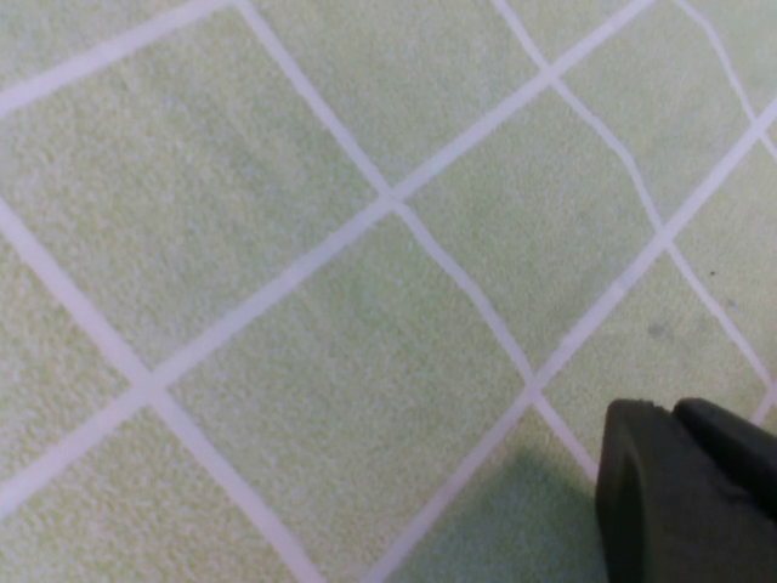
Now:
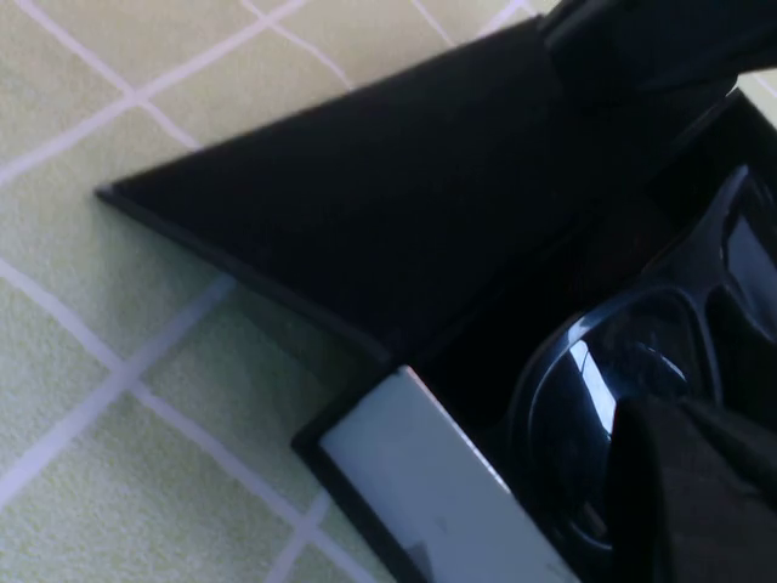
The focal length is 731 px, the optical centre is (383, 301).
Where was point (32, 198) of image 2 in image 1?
[262, 355]
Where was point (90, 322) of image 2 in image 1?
[310, 541]
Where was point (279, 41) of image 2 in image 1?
[560, 109]
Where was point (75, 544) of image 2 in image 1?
out of view
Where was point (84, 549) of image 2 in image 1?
out of view
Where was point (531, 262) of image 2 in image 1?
out of view
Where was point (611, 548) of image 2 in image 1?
on the gripper
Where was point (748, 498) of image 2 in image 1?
on the gripper
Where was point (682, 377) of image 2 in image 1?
out of view
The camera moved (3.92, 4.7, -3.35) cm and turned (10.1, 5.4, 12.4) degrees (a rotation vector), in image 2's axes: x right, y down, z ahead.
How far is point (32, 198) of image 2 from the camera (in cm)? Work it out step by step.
In image 1: (262, 355)
Lens distortion: small
Without the rotation = (262, 355) rotated by (-10.1, -5.4, -12.4) degrees = (215, 523)
Parallax in y = 523 - 198 = 325 px
Pixels from centre = 523 - 301 = 222 px
Depth = (focal length × move down - pixels from centre × move ahead) / parallax = (731 × 4.7 - 222 × (-3.35)) / 325 = (3435.7 - (-743.7)) / 325 = 4179.4 / 325 = 12.9 cm
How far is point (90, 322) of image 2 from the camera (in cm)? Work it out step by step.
In image 1: (310, 541)
Lens distortion: small
Without the rotation = (310, 541) rotated by (-10.1, -5.4, -12.4) degrees = (304, 716)
Parallax in y = 716 - 322 = 394 px
Pixels from centre = 716 - 301 = 415 px
Depth = (focal length × move down - pixels from centre × move ahead) / parallax = (731 × 4.7 - 415 × (-3.35)) / 394 = (3435.7 - (-1390.25)) / 394 = 4825.95 / 394 = 12.2 cm
